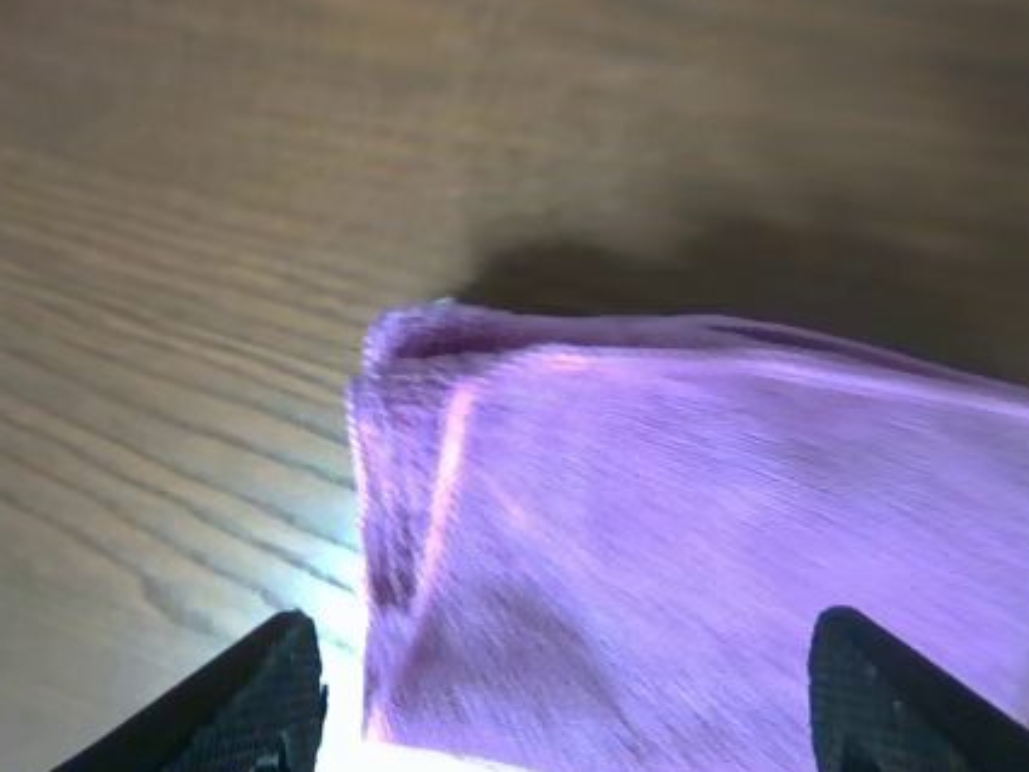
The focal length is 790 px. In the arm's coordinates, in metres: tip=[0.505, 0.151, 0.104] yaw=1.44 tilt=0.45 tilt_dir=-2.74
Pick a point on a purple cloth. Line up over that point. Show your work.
Purple cloth: pixel (650, 482)
Going straight down, the gripper lands at: (636, 536)
Gap right in the image ~ 0.003 m
Gap up in the image ~ 0.011 m
Image right, in the arm's axes = (cos(yaw), sin(yaw)) = (cos(1.44), sin(1.44)) = (0.130, 0.991)
Image up, in the arm's axes = (-sin(yaw), cos(yaw)) = (-0.991, 0.130)
Move = gap right * image right + gap up * image up = 0.003 * (0.130, 0.991) + 0.011 * (-0.991, 0.130) = (-0.011, 0.004) m
Goal = tip + move = (0.505, 0.151) + (-0.011, 0.004) = (0.494, 0.155) m
Distance to move = sqrt((-0.011)**2 + 0.004**2) = 0.012 m
Lined up to begin with (within 0.02 m)? 0.012 < 0.02, so yes
